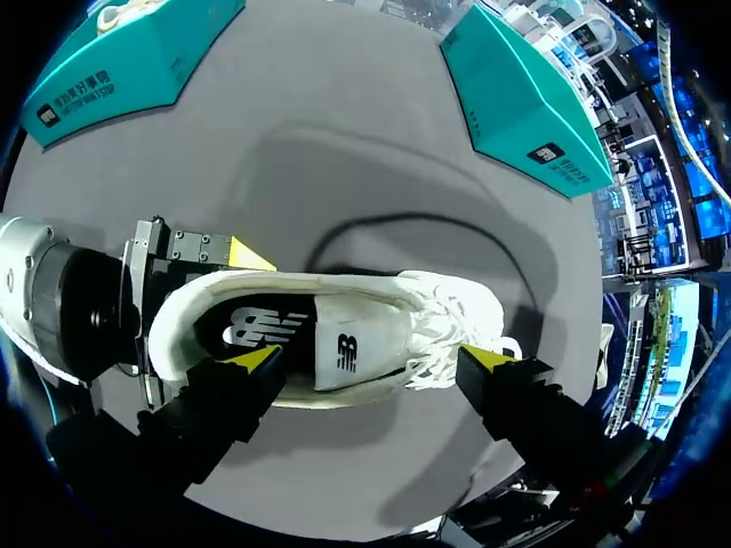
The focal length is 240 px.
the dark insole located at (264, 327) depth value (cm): 15.3
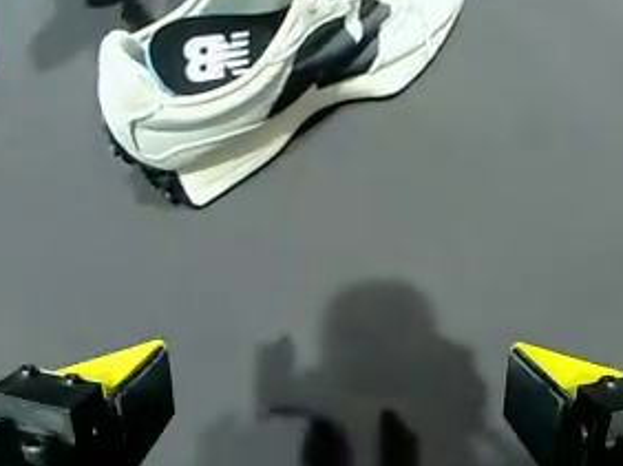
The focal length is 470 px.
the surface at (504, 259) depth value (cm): 28.3
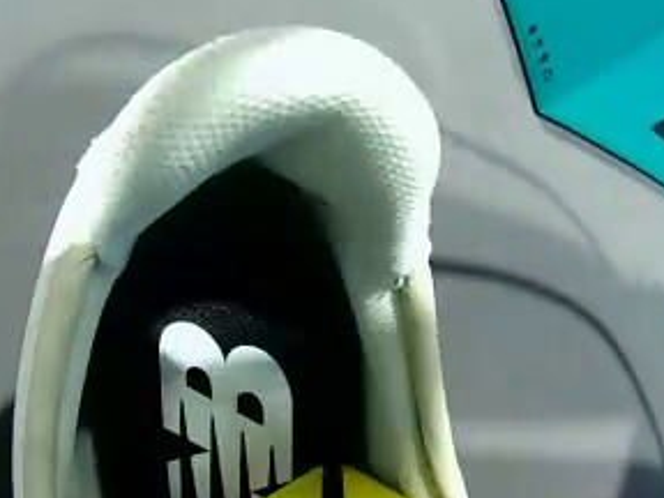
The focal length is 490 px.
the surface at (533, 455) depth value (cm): 20.5
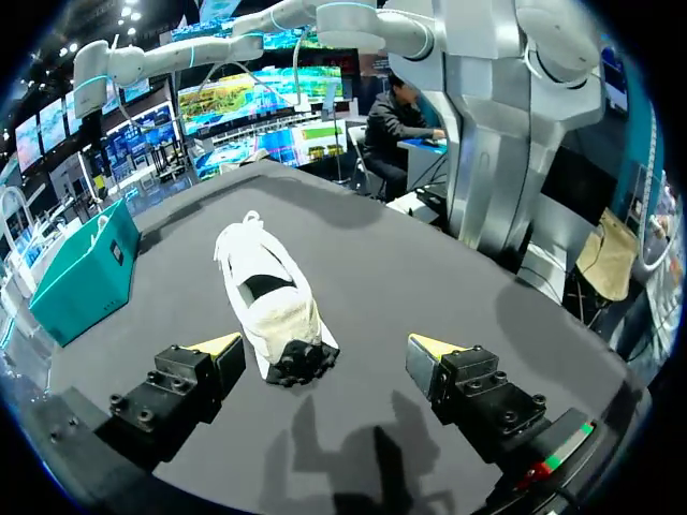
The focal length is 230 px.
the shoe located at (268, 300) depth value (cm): 16.1
